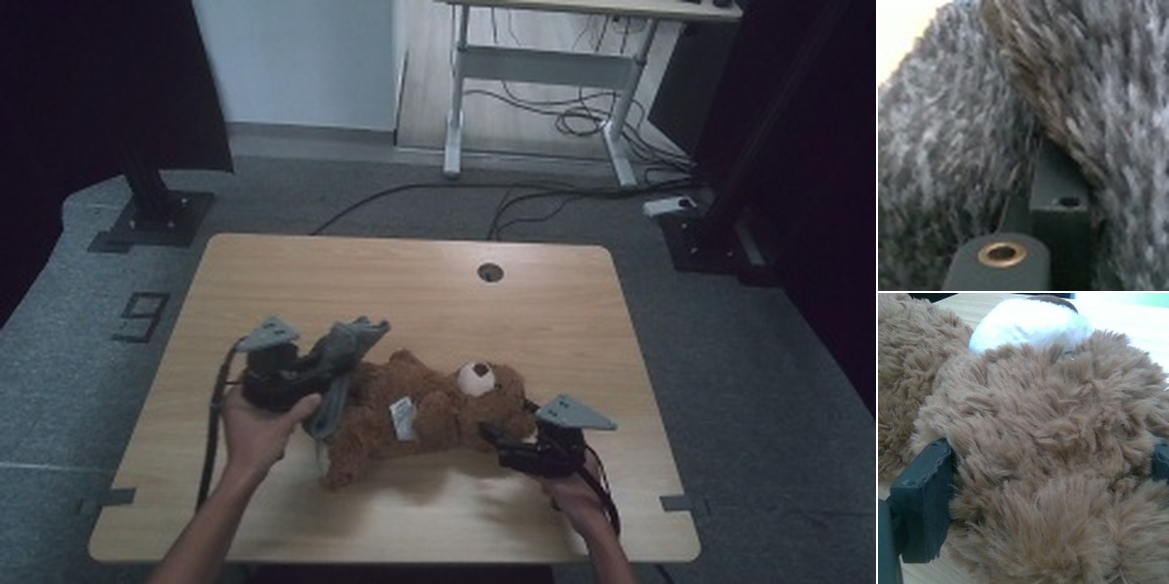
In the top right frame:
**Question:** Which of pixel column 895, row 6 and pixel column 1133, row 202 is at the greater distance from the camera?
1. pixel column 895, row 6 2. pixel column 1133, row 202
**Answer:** 1.

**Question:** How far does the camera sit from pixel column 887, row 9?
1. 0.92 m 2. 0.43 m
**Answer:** 2.

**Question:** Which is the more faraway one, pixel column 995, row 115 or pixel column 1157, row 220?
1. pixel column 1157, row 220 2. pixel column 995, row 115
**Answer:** 2.

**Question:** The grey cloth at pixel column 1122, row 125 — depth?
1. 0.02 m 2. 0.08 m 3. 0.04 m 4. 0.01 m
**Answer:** 2.

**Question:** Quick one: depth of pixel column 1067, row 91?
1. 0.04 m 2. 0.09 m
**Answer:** 2.

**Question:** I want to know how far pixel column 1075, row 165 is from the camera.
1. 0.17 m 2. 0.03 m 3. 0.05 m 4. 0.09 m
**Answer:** 4.

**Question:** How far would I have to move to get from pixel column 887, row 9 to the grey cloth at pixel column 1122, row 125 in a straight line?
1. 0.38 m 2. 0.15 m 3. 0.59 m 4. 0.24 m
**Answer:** 1.

